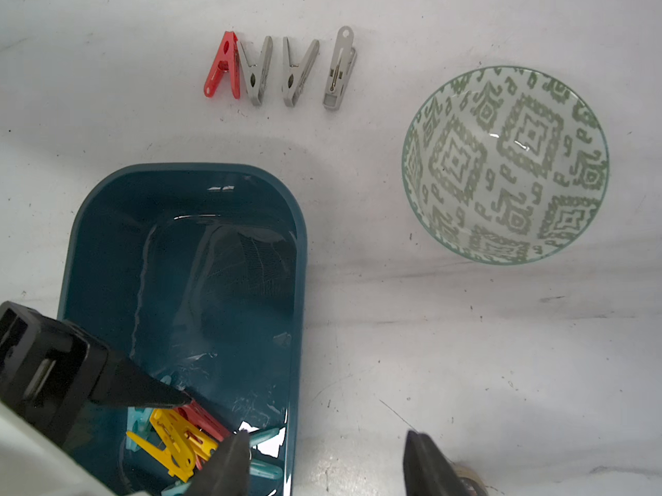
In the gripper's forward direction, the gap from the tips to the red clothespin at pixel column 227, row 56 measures 28.1 cm.
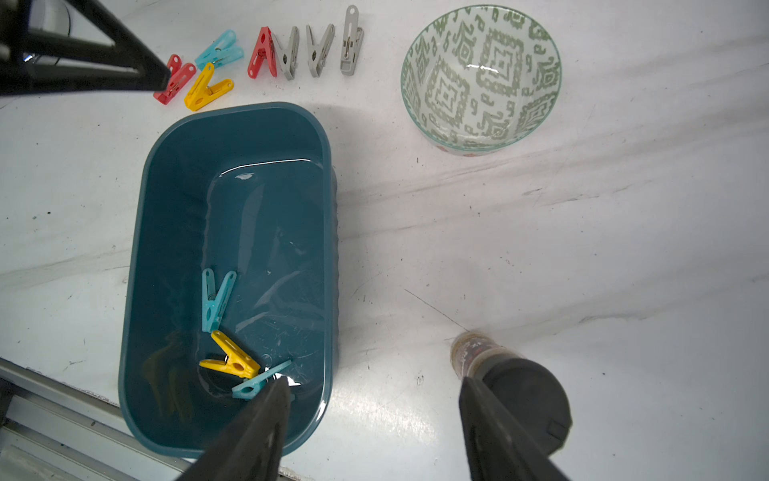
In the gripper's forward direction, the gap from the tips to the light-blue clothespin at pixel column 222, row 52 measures 31.1 cm.
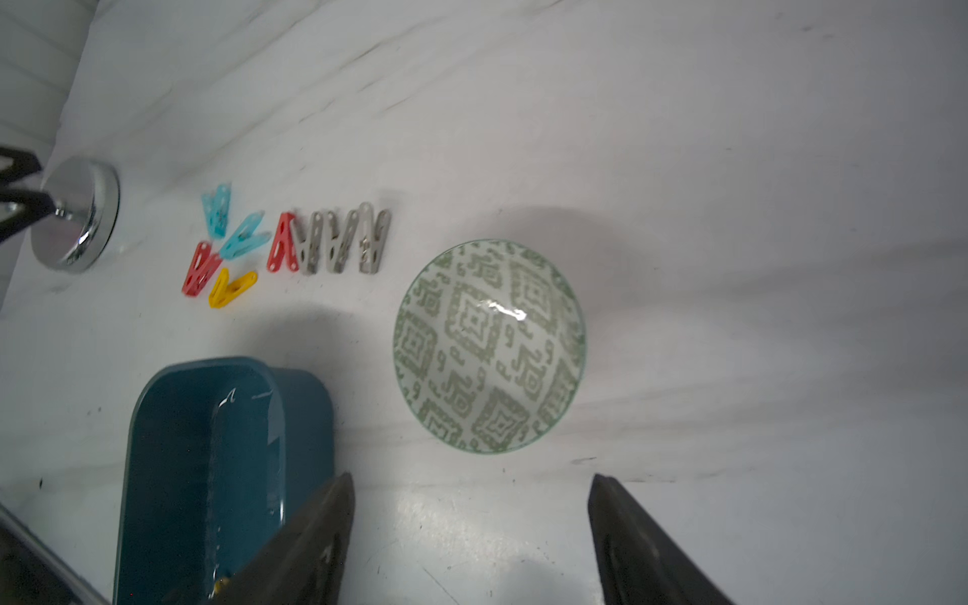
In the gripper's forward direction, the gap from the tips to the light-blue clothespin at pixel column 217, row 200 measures 32.4 cm.
